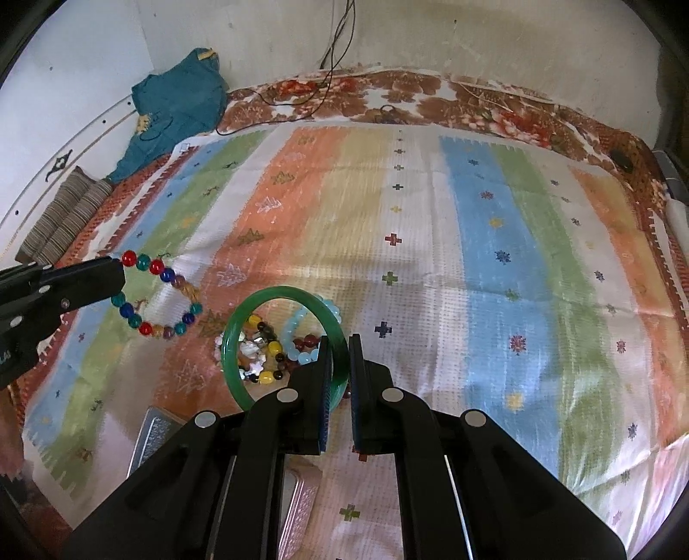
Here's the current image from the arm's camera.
So how far away from us is pixel x=180, y=250 in this picture? roughly 0.344 m
depth of pixel x=243, y=242 roughly 0.341 m
Verify: pixel x=184, y=243 has smaller depth from the camera than pixel x=397, y=119. Write 1 for yes and 0 for no. 1
Need the farther of pixel x=523, y=206 and pixel x=325, y=71 from the camera. pixel x=325, y=71
Please compute the straight-line distance between pixel x=180, y=250 and pixel x=516, y=207. roughly 0.522 m
Find the real distance, not the image one, between pixel x=397, y=119 and pixel x=184, y=243. roughly 0.533 m
From the camera, how far is pixel x=516, y=207? roughly 0.339 m
